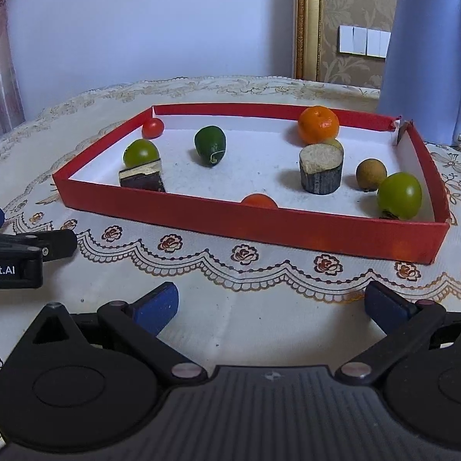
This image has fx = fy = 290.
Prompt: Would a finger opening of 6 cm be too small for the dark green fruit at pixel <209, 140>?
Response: no

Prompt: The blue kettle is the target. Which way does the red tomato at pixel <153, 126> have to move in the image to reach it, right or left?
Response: right

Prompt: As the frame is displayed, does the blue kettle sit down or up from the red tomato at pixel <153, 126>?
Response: up

